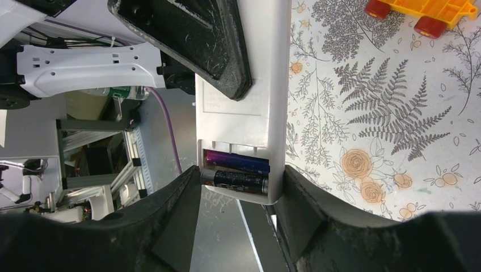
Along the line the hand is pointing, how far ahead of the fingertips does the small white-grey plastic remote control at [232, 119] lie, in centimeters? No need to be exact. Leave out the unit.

1

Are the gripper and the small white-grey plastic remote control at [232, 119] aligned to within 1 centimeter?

no

